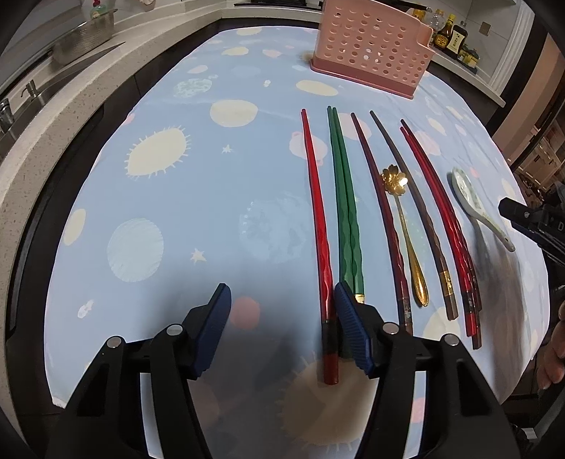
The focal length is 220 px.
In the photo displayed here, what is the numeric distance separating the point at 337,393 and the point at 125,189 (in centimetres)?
21.1

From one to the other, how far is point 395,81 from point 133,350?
42.2 cm

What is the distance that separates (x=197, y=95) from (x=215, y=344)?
252mm

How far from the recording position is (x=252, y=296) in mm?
122

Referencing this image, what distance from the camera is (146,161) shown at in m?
0.162

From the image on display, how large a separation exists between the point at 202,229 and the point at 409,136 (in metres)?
0.244

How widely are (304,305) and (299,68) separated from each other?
0.322 metres

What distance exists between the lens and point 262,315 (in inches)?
4.65

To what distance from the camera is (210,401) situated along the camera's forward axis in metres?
0.090

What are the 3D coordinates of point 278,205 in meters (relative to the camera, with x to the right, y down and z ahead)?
(-0.003, -0.017, 0.152)

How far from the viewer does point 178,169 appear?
0.159 m

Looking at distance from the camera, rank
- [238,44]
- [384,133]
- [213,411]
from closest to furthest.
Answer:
1. [213,411]
2. [384,133]
3. [238,44]

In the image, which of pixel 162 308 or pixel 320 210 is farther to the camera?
pixel 320 210

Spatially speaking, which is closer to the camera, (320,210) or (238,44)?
(320,210)

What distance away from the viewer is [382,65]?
9.48 inches

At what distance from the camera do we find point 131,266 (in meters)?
0.121

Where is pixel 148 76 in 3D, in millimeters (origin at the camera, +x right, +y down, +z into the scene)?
(-238, -272, 269)

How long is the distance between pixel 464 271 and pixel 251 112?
0.818ft

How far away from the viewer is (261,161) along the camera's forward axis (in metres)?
0.170

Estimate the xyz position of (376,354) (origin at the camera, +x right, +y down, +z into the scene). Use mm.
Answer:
(32, 43, 63)

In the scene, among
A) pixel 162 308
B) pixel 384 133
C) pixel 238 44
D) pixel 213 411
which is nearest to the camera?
pixel 213 411

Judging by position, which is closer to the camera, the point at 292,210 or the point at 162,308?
the point at 162,308

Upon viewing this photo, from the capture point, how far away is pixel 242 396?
0.094 m
